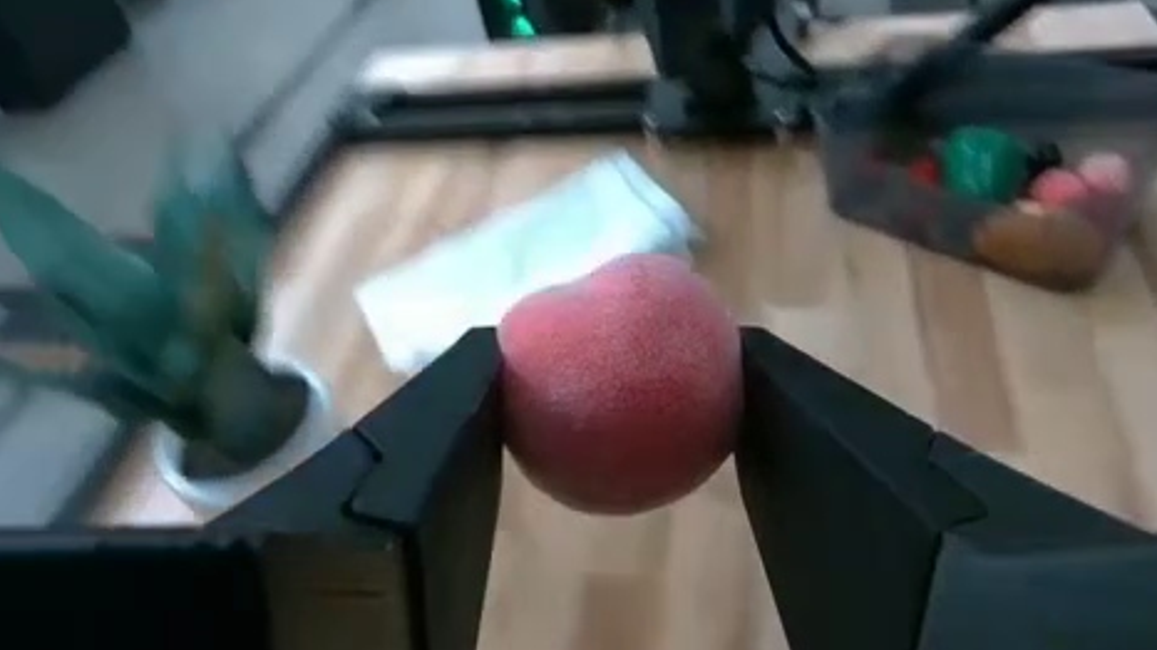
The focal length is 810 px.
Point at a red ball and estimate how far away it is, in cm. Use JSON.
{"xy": [619, 338], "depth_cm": 9.2}
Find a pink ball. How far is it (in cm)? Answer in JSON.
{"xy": [1056, 187], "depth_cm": 49.6}
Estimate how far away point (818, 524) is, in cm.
7.8
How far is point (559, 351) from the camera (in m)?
0.093
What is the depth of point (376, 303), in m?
0.590
